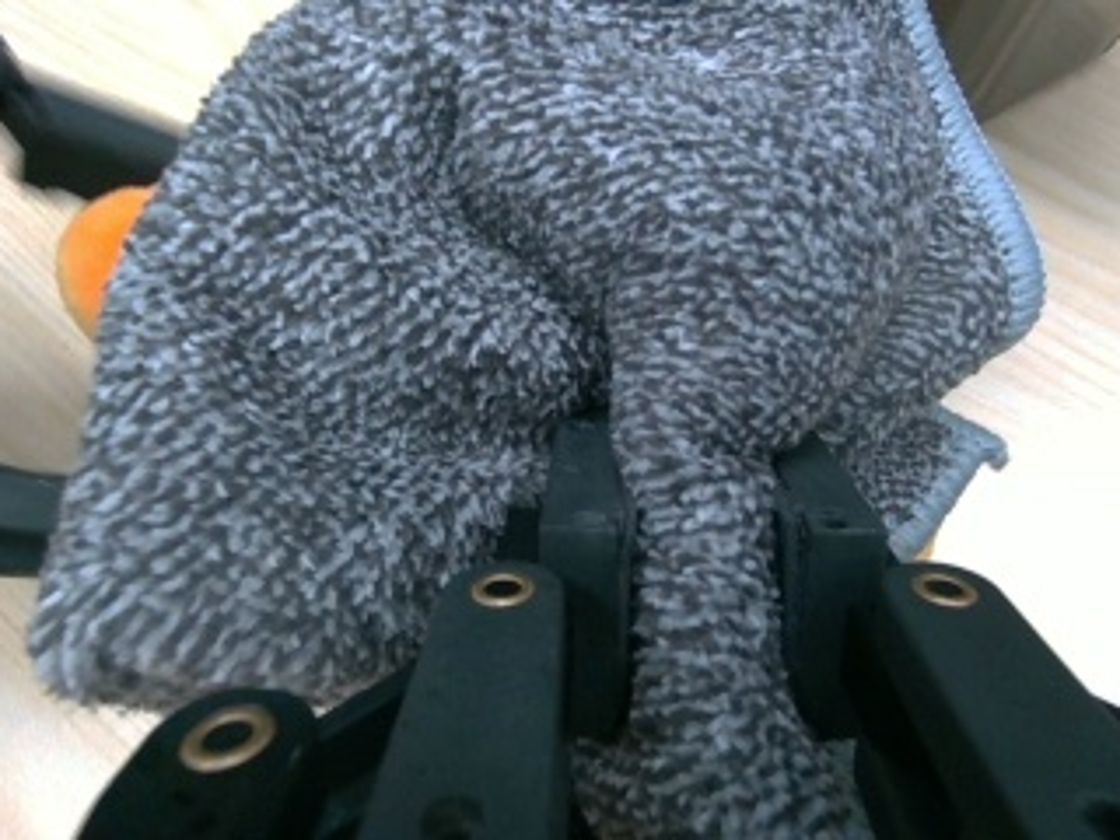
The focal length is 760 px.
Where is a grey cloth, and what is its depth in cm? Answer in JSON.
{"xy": [523, 211], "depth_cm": 8.8}
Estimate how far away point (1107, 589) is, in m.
0.185
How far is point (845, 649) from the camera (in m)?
0.074
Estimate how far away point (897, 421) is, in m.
0.108
